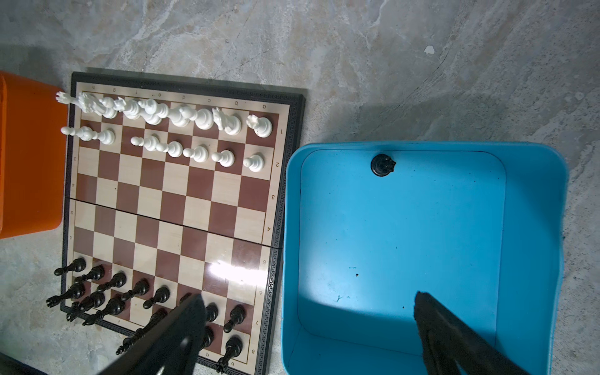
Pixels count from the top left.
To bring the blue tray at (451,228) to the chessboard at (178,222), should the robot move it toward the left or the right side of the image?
Left
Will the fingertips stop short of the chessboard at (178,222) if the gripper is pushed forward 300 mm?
No
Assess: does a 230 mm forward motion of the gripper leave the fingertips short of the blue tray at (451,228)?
No
